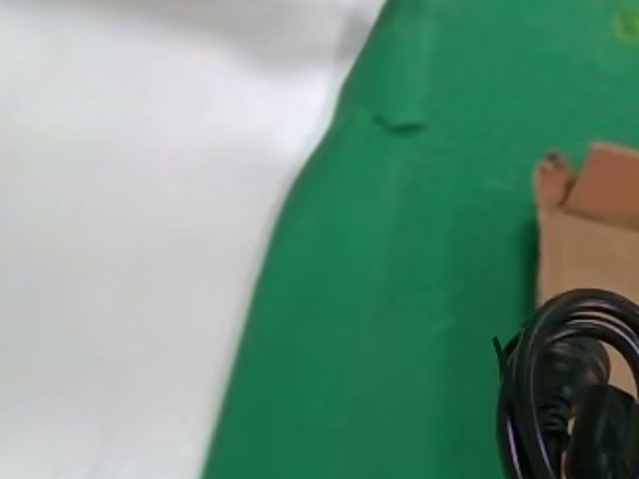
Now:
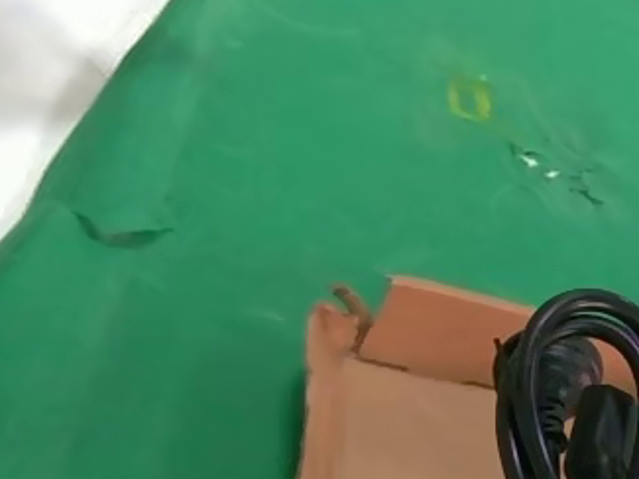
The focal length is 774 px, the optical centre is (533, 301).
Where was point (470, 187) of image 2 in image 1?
[637, 93]
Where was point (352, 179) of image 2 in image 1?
[546, 90]
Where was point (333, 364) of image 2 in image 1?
[549, 213]
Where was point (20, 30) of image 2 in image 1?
out of view
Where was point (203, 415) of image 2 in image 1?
[464, 246]
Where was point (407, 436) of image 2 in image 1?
[605, 265]
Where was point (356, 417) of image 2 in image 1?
[568, 250]
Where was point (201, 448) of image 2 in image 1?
[466, 267]
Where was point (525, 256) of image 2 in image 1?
out of view
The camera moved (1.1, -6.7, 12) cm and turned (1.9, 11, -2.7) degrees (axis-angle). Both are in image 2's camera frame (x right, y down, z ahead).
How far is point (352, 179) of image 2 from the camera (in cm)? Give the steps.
Match in image 1: (546, 90)
Lens distortion: small
Without the rotation = (546, 90) rotated by (-1.9, -11, 2.7) degrees = (406, 112)
Disparity in y = 112 − 179 = -67 px
Pixels from centre = 112 − 301 = -189 px
Depth = (focal length × move down − pixels from centre × move ahead) ÷ disparity = (774 × (-6.7) − (-189) × 12) ÷ (-67) = (-5185.8 − (-2268)) ÷ (-67) = -2917.8 ÷ (-67) = 43.5 cm
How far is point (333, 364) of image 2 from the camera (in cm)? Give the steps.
Match in image 1: (549, 213)
Lens distortion: small
Without the rotation = (549, 213) rotated by (-1.9, -11, 2.7) degrees = (403, 235)
Disparity in y = 235 − 364 = -129 px
Pixels from centre = 235 − 301 = -66 px
Depth = (focal length × move down − pixels from centre × move ahead) ÷ disparity = (774 × (-6.7) − (-66) × 12) ÷ (-129) = (-5185.8 − (-792)) ÷ (-129) = -4393.8 ÷ (-129) = 34.1 cm
